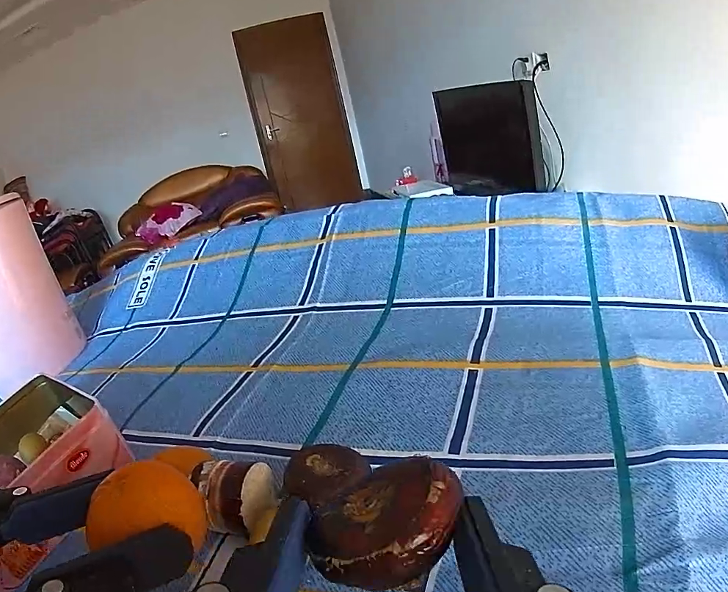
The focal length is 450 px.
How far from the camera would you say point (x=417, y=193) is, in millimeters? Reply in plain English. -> 2160 millimetres, roughly.
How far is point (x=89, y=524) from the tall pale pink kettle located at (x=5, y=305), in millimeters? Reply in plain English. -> approx 395 millimetres
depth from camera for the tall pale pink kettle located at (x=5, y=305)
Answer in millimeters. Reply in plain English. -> The tall pale pink kettle located at (x=5, y=305) sits about 374 millimetres away.
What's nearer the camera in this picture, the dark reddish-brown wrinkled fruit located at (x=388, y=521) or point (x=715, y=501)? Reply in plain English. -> Should be the dark reddish-brown wrinkled fruit located at (x=388, y=521).
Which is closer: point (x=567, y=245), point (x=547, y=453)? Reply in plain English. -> It looks like point (x=547, y=453) is nearer.
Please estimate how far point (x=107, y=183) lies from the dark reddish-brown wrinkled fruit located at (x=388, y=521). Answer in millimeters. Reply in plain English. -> Somewhere around 4561 millimetres.
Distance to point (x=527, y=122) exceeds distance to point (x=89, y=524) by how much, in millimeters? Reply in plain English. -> It's 1270 millimetres farther away.
